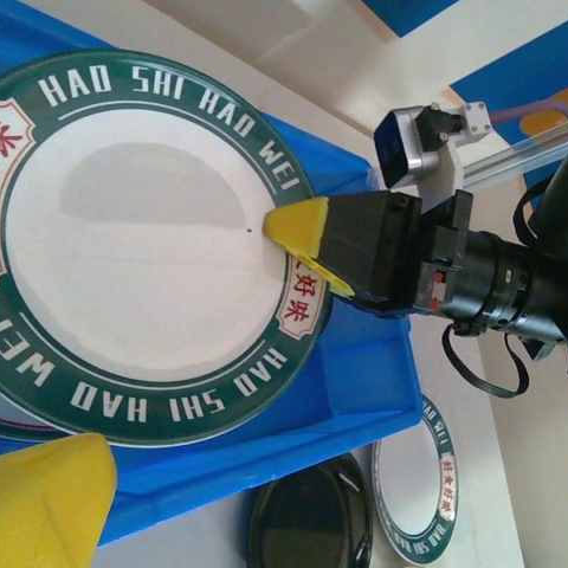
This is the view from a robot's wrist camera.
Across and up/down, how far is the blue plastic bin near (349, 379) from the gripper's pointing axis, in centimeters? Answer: Go 0.7 centimeters to the right and 19.5 centimeters down.
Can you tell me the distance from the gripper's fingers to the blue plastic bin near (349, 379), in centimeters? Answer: Something like 34.3 centimeters.
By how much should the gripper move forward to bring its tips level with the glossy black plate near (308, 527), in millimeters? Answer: About 187 millimeters, forward only.
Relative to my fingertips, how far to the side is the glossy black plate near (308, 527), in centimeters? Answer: Should be 2.7 centimeters to the left.
